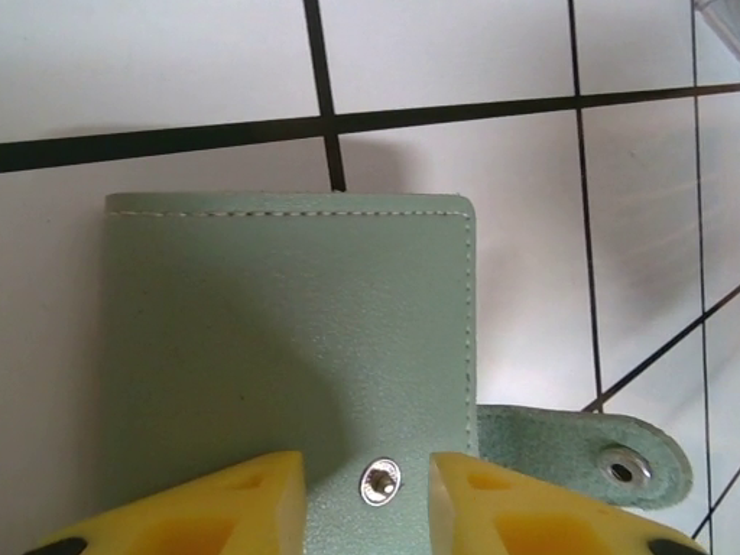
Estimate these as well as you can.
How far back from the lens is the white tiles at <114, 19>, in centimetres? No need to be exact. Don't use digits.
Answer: nine centimetres
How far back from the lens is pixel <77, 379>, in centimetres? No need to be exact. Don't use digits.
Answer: nine centimetres
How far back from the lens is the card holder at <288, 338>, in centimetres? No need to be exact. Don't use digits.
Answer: nine centimetres
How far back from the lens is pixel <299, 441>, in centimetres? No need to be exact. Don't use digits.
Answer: nine centimetres
